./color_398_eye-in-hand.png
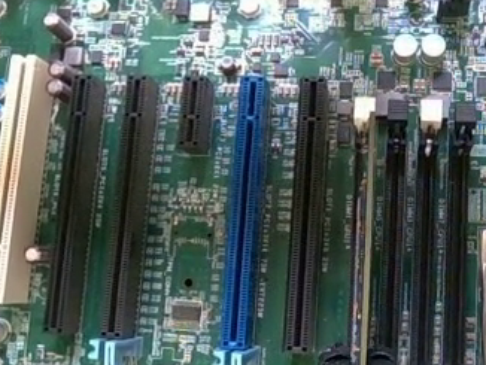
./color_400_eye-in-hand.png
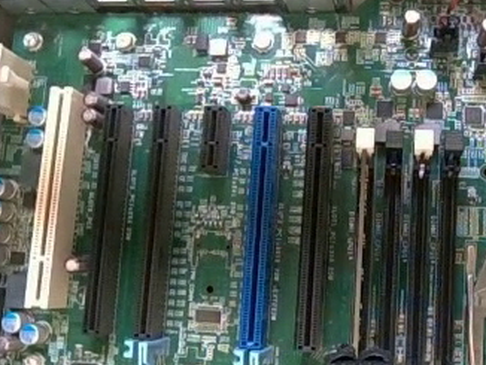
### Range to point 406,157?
216 mm.

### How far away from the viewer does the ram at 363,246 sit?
213 mm.

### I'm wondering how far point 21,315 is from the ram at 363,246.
135 mm.

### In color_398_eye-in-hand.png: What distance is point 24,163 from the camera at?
210 mm.

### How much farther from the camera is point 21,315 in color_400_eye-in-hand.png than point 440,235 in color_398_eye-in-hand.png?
54 mm.

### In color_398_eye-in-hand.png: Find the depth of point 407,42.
191 mm.

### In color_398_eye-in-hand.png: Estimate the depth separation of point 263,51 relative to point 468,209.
28 mm.

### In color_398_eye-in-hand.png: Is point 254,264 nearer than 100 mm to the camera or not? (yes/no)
No.

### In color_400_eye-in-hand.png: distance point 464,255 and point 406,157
42 mm.

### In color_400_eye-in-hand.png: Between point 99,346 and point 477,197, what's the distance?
156 mm.

